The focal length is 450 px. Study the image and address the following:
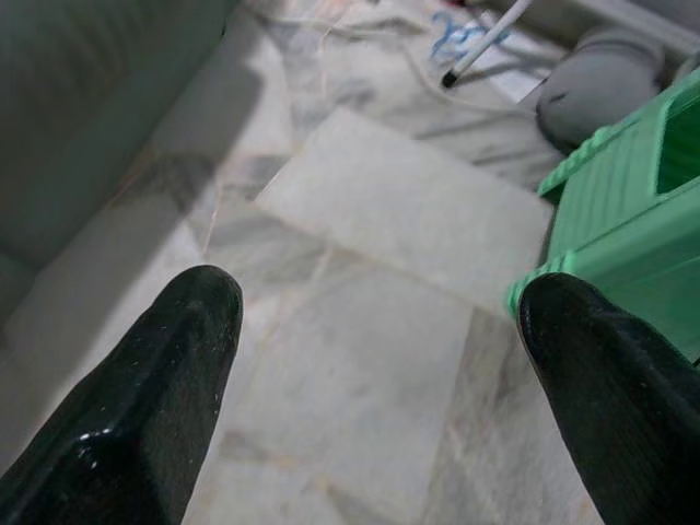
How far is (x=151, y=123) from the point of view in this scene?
2.333 feet

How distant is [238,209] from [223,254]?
8.8 cm

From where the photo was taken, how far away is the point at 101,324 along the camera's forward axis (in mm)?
689

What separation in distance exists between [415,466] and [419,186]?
49.6 centimetres

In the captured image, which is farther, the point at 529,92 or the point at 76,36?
the point at 529,92

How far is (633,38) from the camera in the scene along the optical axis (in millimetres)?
872

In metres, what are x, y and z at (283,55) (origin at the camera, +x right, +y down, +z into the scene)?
(-0.138, -0.432, 0.905)

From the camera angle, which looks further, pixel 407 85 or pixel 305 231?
pixel 407 85

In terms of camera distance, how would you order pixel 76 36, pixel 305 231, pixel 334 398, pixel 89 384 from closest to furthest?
pixel 89 384, pixel 76 36, pixel 334 398, pixel 305 231

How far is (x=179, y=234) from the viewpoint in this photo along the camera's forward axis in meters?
0.749

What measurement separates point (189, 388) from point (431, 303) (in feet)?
2.415

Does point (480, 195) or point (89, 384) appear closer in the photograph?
point (89, 384)

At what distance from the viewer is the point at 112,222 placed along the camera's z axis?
745 millimetres

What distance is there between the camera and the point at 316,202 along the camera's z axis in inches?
31.97

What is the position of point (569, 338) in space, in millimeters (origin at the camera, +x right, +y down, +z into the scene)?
(40, 13, 81)

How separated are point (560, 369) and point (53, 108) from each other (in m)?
0.517

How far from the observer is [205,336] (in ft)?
0.252

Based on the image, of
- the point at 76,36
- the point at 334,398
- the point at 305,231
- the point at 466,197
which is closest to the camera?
the point at 76,36

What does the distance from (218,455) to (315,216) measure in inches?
16.39

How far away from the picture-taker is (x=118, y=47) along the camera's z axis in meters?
0.468

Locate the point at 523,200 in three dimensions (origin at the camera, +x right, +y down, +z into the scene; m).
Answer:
(0.348, -0.133, 0.898)

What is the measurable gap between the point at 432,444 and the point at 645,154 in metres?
0.526

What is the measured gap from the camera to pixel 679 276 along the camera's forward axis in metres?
0.549
